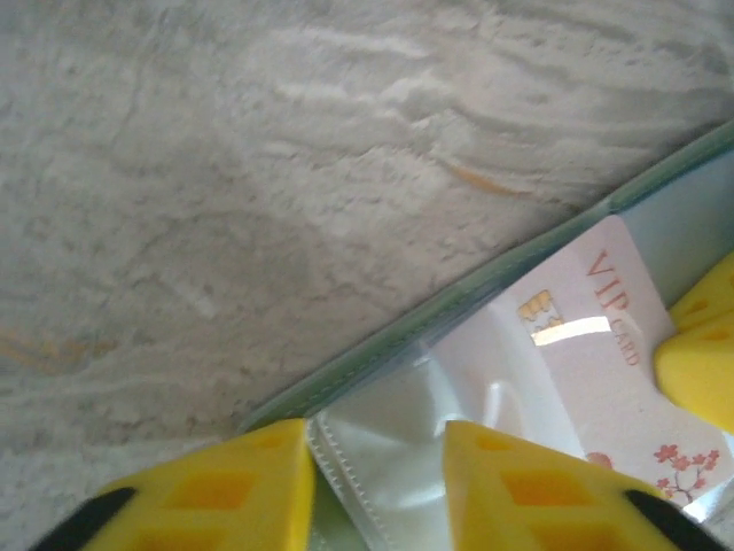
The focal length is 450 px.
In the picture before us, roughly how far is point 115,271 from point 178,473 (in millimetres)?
38

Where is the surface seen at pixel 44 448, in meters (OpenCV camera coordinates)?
(-0.061, 0.032, 0.082)

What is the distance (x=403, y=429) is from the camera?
0.319 ft

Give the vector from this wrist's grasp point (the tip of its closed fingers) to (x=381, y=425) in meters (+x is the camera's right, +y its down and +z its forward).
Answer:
(0.001, -0.003, 0.003)

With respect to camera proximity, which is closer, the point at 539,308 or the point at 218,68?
the point at 218,68

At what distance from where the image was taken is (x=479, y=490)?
62 mm

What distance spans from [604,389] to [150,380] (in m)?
0.10

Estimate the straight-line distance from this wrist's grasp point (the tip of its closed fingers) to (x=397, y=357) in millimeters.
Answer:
19

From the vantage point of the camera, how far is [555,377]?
0.345 feet

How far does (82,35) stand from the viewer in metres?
0.07

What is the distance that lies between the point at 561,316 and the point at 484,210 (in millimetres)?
30

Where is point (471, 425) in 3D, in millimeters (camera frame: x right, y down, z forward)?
(19, 28, 85)

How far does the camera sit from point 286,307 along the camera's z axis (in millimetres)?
93

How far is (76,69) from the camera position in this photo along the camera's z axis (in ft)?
0.24

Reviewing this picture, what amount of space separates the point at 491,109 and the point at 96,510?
0.10 m

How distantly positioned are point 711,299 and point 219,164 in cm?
12.0

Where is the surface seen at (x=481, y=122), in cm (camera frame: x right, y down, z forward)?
(2.4, -3.4, 10.0)

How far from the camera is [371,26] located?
8.9 cm

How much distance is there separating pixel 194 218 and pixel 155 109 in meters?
0.02

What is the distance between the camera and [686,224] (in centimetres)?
12.1

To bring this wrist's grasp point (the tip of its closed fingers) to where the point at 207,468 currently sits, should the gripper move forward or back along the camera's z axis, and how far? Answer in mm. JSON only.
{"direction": "back", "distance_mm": 23}

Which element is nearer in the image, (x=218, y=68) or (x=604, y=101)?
(x=218, y=68)

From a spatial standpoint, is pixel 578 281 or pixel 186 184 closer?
pixel 186 184

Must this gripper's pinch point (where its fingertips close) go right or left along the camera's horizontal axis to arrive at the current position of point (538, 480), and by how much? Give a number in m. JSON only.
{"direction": "right", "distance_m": 0.024}

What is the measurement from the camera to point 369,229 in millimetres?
96
